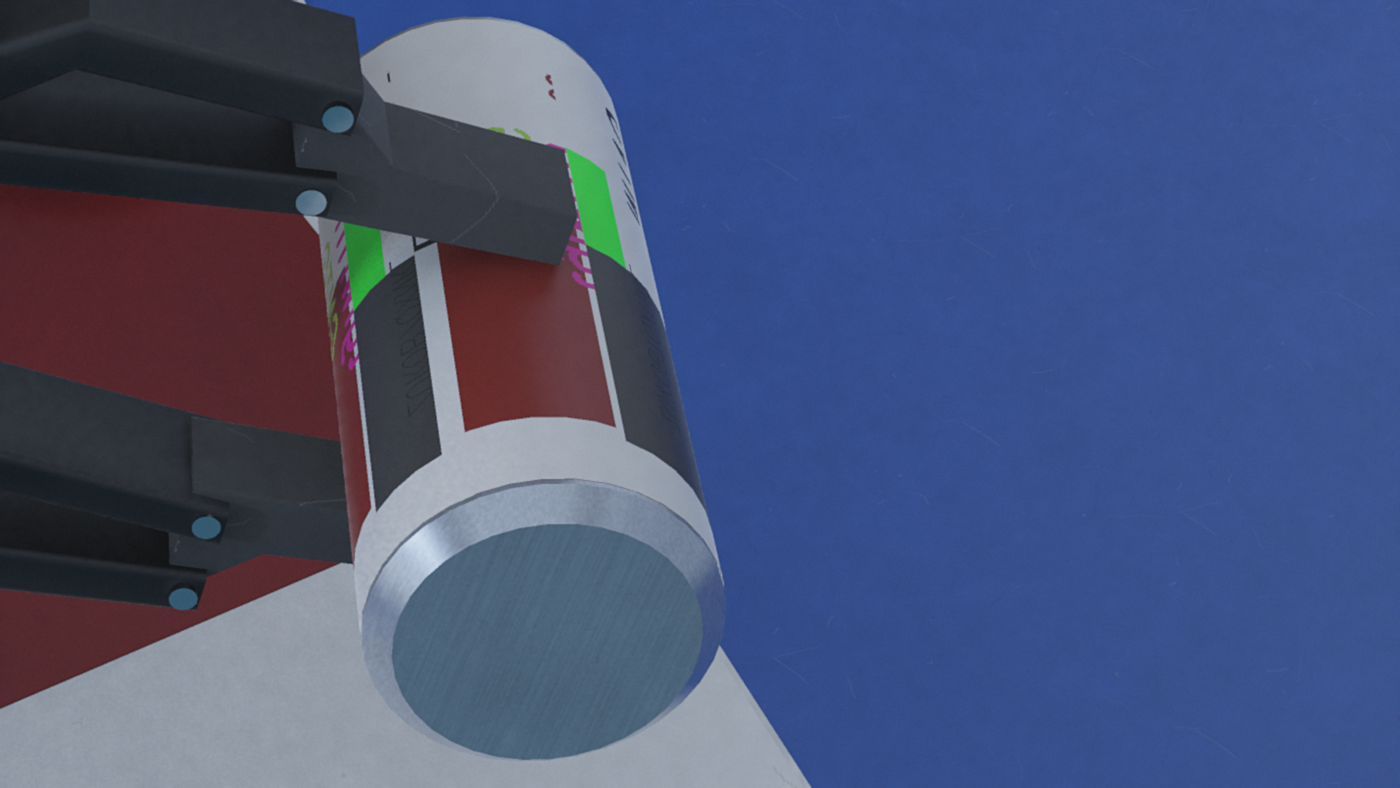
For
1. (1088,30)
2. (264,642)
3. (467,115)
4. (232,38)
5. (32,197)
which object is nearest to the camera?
(232,38)

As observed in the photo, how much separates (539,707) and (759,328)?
1.226m

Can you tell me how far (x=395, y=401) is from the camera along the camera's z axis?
0.522m

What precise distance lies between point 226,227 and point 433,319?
0.212m

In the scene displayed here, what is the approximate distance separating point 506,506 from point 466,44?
119 millimetres

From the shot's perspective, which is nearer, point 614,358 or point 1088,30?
point 614,358

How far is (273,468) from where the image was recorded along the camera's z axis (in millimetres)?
565

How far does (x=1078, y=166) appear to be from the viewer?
1827 mm

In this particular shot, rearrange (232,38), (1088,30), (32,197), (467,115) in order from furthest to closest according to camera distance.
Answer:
(1088,30) → (32,197) → (467,115) → (232,38)

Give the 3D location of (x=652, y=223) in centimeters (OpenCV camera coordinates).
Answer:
(-2.4, -8.6, 179.3)

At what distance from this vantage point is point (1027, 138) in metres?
1.843

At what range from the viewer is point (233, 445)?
0.566 m

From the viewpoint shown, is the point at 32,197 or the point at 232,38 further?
the point at 32,197

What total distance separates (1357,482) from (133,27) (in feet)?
4.037

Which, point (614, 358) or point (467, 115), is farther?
point (467, 115)

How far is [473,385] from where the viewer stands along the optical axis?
0.515 meters

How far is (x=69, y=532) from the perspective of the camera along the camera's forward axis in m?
0.563

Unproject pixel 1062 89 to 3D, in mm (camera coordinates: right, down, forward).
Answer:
(192, -161, 1872)

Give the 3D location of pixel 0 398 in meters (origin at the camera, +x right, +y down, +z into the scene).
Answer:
(-0.109, 0.001, 0.553)

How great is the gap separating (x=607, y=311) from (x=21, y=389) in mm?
96

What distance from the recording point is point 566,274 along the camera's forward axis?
53.8 centimetres

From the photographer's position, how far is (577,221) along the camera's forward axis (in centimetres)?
55.2

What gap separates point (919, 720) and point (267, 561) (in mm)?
918
